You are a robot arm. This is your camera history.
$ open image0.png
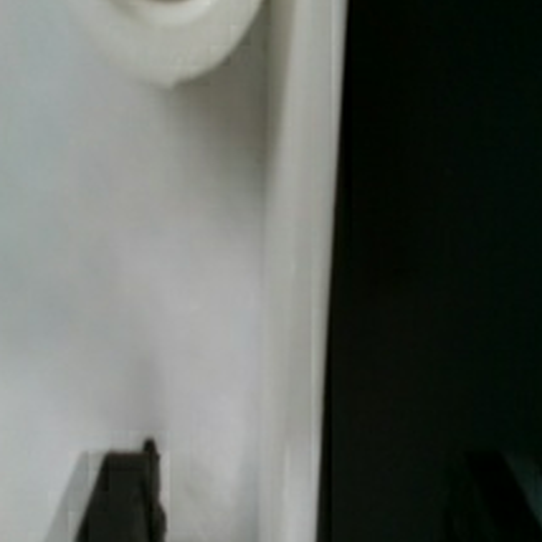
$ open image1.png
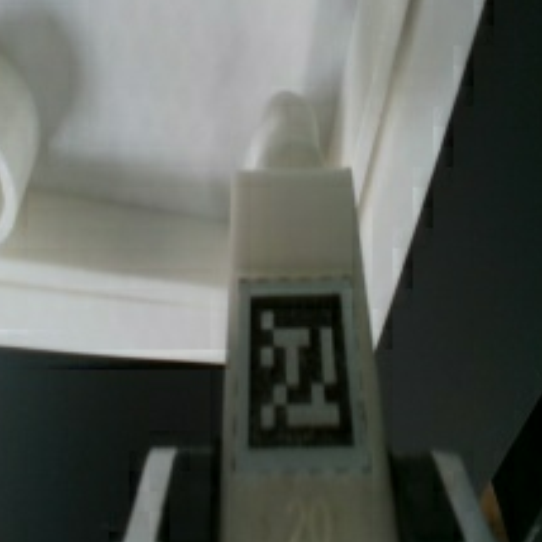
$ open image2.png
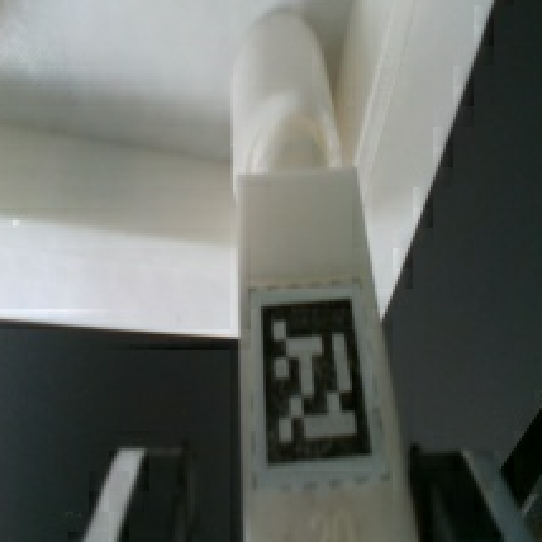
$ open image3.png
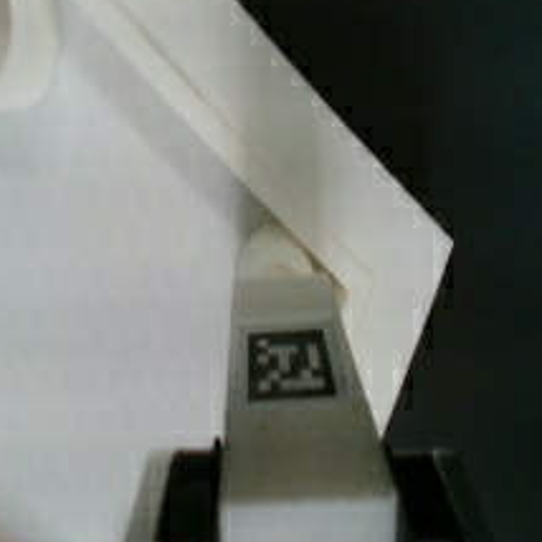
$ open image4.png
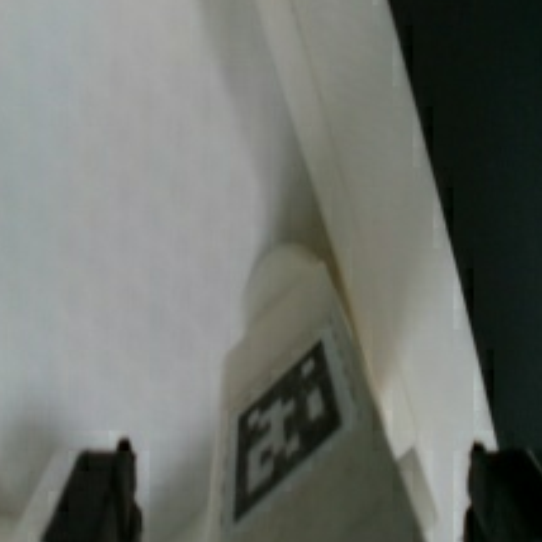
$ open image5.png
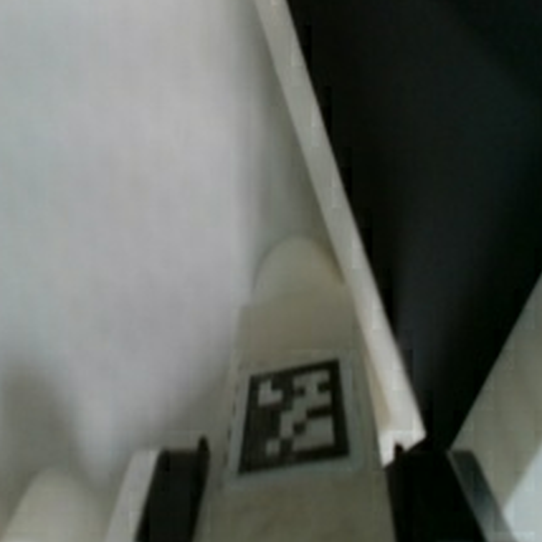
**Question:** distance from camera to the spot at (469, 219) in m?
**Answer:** Approximately 0.12 metres.

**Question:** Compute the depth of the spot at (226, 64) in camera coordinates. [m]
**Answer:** Its depth is about 0.12 metres.

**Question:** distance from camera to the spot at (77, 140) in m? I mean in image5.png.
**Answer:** I'd estimate 0.13 metres.

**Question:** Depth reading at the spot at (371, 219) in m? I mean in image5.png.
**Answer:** Somewhere near 0.13 metres.

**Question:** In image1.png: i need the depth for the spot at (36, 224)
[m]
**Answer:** The camera is 0.16 metres from the spot at (36, 224).

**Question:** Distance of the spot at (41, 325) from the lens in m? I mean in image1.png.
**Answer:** Close to 0.17 metres.

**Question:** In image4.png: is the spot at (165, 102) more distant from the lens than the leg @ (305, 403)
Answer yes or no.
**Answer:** Yes

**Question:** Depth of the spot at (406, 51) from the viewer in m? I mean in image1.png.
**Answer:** The camera is 0.13 metres from the spot at (406, 51).

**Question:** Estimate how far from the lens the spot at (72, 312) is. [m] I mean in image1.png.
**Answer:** That's 0.17 metres.

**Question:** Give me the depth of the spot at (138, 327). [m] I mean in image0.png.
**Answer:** That's 0.09 metres.

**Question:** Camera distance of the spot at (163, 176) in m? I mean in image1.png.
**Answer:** The spot at (163, 176) sits about 0.17 metres away.

